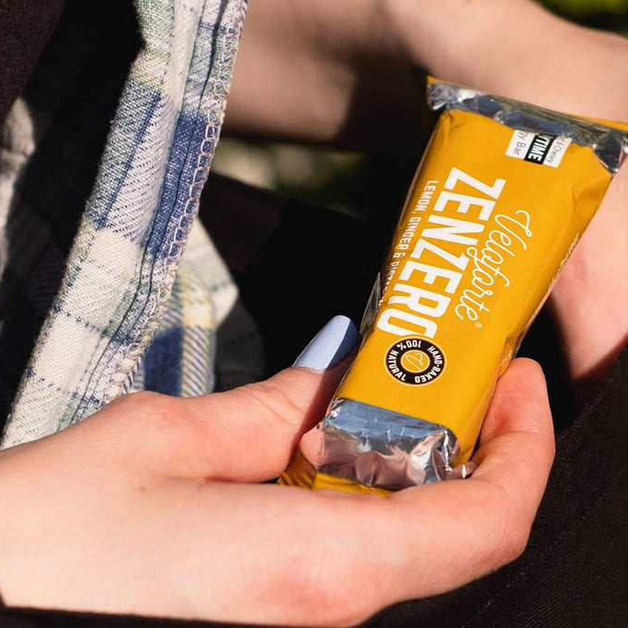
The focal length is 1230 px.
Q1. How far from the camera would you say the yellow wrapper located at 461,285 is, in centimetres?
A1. about 29cm

